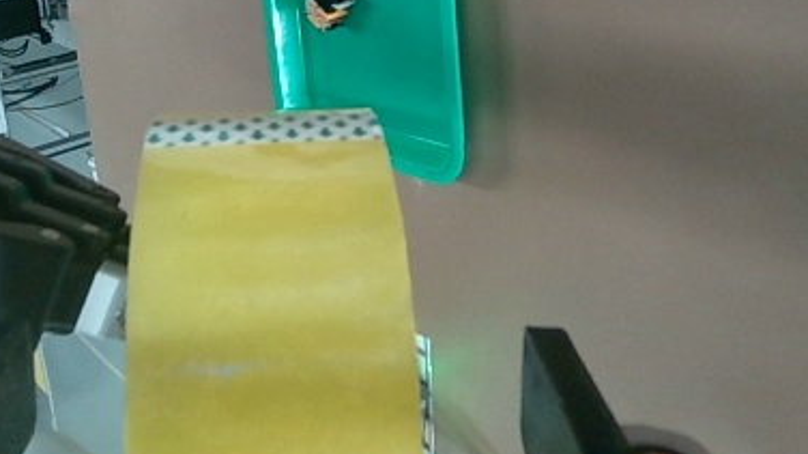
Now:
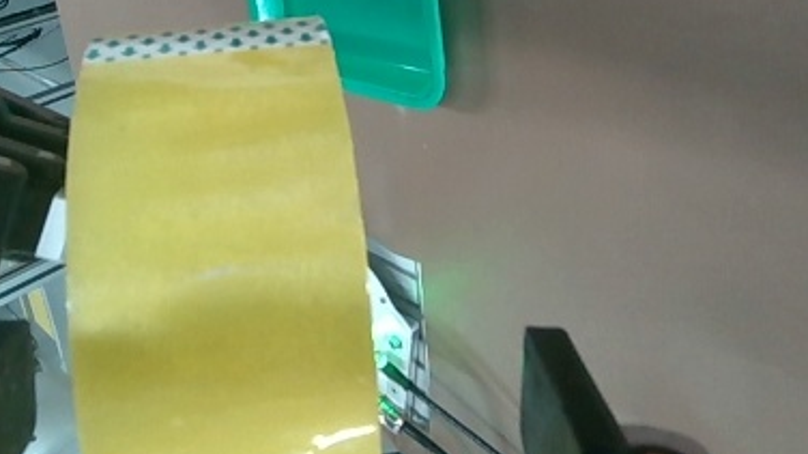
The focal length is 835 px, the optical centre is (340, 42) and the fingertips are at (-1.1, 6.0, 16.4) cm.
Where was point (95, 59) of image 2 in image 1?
[156, 143]
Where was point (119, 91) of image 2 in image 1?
[179, 177]
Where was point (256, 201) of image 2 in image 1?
[312, 294]
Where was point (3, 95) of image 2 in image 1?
[46, 164]
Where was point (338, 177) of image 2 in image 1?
[391, 275]
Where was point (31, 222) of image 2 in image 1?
[73, 295]
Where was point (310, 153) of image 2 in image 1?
[364, 250]
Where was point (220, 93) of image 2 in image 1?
[277, 184]
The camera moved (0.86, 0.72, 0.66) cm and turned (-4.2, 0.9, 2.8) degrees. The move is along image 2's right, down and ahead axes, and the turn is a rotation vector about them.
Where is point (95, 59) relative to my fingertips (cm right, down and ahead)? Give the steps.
In image 1: (156, 143)
Lens distortion: small
Without the rotation = (156, 143) rotated by (4.2, -0.9, -2.8) degrees = (147, 91)
Shift in x = 147 − 95 = 52 px
Pixels from centre = 147 − 340 = -193 px
Depth = (focal length × move right − pixels from centre × move ahead) ÷ shift = (835 × 0.86 − (-193) × 0.66) ÷ 52 = (718.1 − (-127.38)) ÷ 52 = 845.48 ÷ 52 = 16.3 cm
Right of the camera = (x − centre x) × depth ÷ focal length = (95 − 340) × 16.3 ÷ 835 = -4.8 cm
Down from the camera = (y − centre y) × depth ÷ focal length = (59 − 42) × 16.3 ÷ 835 = 0.3 cm
Offset = (right, down, depth) − fingertips = (-4.8, 0.3, 16.3) − (-1.1, 6.0, 16.4) = (-3.7, -5.7, -0.1) cm
Between the fingers? no
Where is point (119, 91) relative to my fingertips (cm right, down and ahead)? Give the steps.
In image 1: (179, 177)
Lens distortion: small
Without the rotation = (179, 177) rotated by (4.2, -0.9, -2.8) degrees = (172, 123)
Shift in x = 172 − 119 = 53 px
Pixels from centre = 172 − 340 = -168 px
Depth = (focal length × move right − pixels from centre × move ahead) ÷ shift = (835 × 0.86 − (-168) × 0.66) ÷ 53 = (718.1 − (-110.88)) ÷ 53 = 828.98 ÷ 53 = 15.6 cm
Right of the camera = (x − centre x) × depth ÷ focal length = (119 − 340) × 15.6 ÷ 835 = -4.1 cm
Down from the camera = (y − centre y) × depth ÷ focal length = (91 − 42) × 15.6 ÷ 835 = 0.9 cm
Offset = (right, down, depth) − fingertips = (-4.1, 0.9, 15.6) − (-1.1, 6.0, 16.4) = (-3.0, -5.1, -0.8) cm
Between the fingers? no
